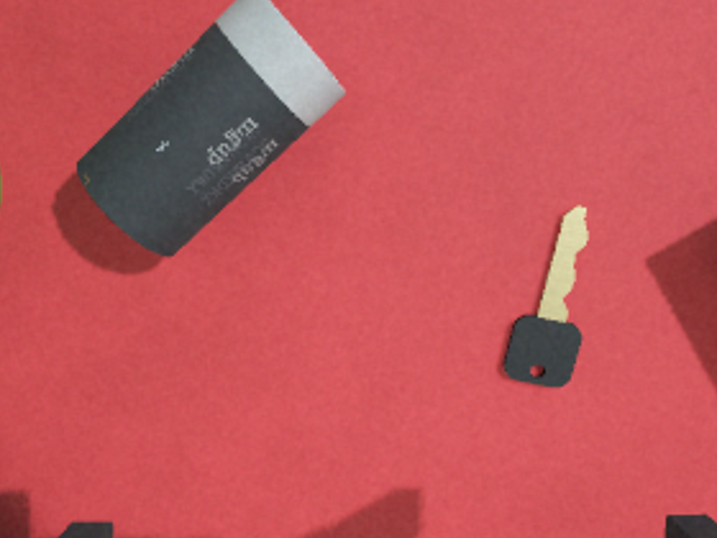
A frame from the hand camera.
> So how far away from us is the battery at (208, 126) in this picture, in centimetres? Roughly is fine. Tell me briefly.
The battery at (208, 126) is at a depth of 17 centimetres.
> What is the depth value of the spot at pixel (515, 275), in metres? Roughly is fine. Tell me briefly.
The camera sees the spot at pixel (515, 275) at a depth of 0.21 metres.
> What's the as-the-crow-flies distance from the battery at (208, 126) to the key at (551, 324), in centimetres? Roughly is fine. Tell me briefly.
The key at (551, 324) lies at a distance from the battery at (208, 126) of about 10 centimetres.
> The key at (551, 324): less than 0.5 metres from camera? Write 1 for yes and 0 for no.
1
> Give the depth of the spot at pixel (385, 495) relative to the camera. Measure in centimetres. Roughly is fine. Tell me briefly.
The spot at pixel (385, 495) appears at a camera distance of 22 centimetres.
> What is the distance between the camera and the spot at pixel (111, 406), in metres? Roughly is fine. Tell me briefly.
Seen from the camera, the spot at pixel (111, 406) lies at a depth of 0.22 metres.
